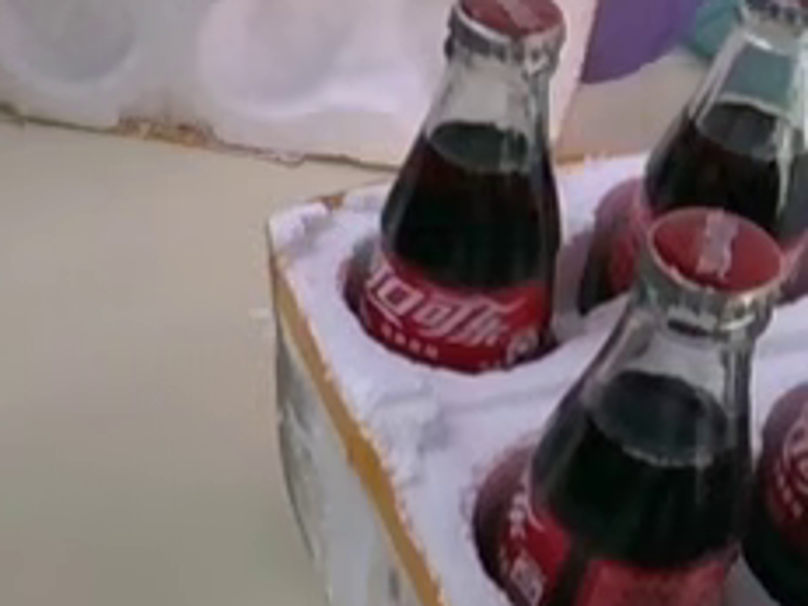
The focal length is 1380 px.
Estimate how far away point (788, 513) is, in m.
0.333
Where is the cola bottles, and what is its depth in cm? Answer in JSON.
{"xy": [659, 446], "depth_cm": 28.3}
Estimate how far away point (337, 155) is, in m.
0.592
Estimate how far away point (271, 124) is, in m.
0.575
